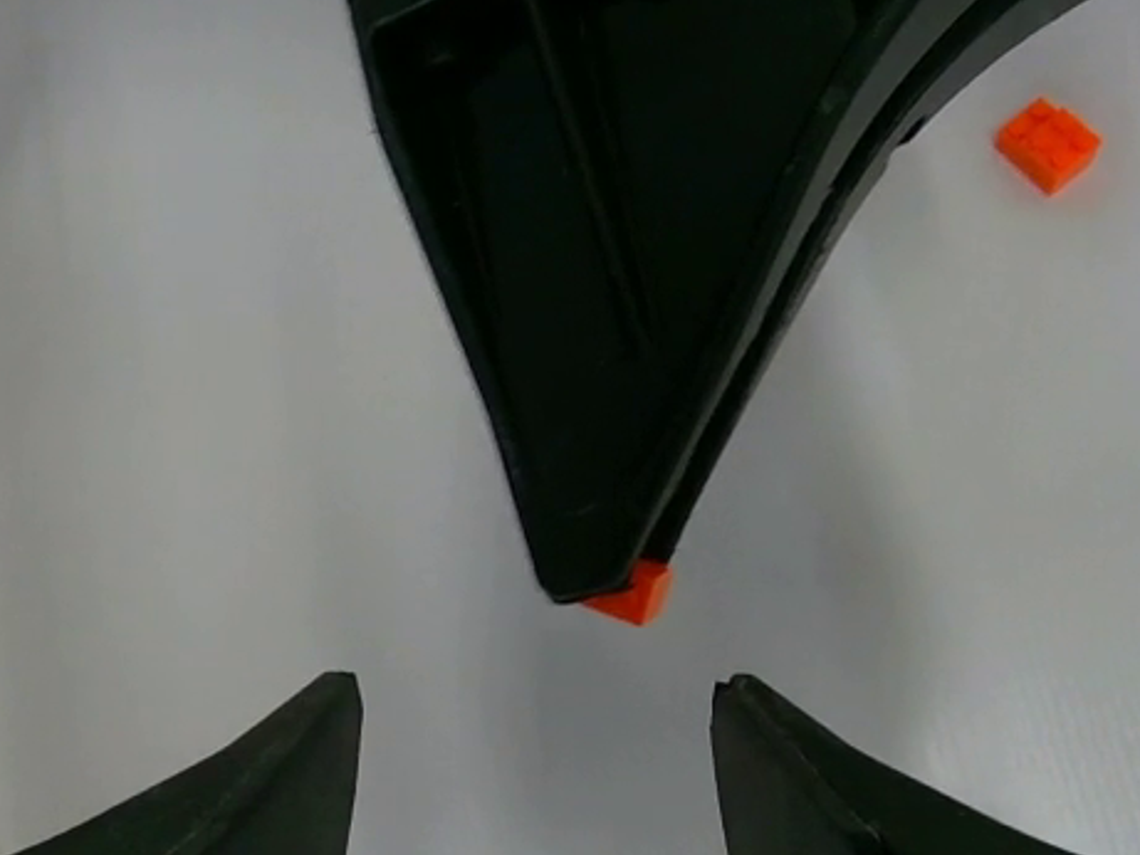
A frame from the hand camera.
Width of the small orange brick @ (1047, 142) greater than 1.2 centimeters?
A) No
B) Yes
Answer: B)
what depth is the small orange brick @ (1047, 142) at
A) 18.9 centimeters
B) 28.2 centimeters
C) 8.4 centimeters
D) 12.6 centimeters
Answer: B)
